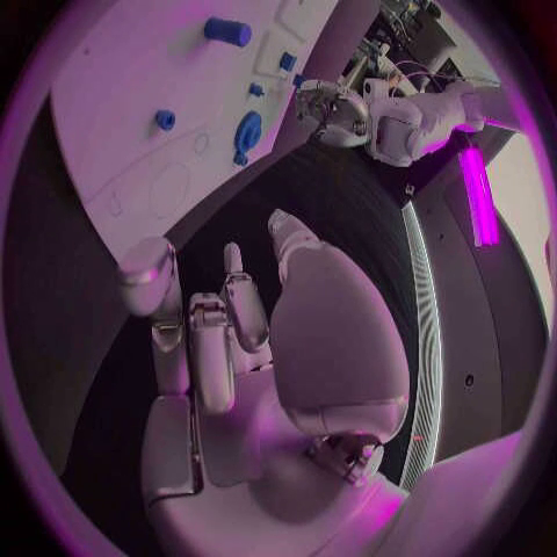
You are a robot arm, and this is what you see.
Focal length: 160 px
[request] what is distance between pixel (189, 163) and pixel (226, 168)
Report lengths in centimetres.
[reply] 9.7 centimetres
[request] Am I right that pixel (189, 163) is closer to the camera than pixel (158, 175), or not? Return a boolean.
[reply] false
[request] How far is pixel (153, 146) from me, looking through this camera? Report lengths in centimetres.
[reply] 9.7 centimetres
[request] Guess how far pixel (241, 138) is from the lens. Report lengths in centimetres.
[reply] 20.3 centimetres
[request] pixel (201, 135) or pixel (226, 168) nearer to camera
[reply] pixel (201, 135)
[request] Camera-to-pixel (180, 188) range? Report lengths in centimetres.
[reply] 16.7 centimetres
